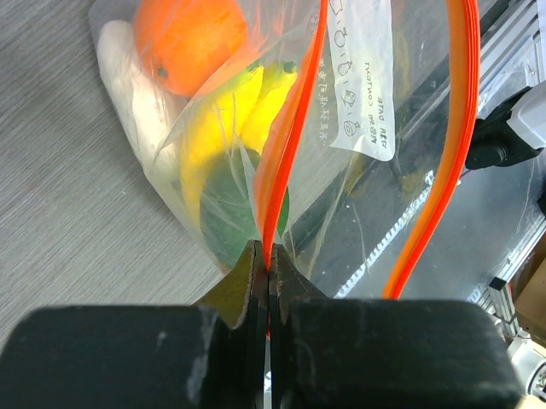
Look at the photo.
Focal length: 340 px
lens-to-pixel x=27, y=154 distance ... 0.266m
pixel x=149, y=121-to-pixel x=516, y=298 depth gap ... 0.594m
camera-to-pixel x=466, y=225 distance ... 0.647m
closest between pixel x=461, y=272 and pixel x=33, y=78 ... pixel x=33, y=78
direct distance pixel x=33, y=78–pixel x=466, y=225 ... 0.696m
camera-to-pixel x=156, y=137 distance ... 0.293m
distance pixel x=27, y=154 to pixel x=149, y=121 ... 0.098m
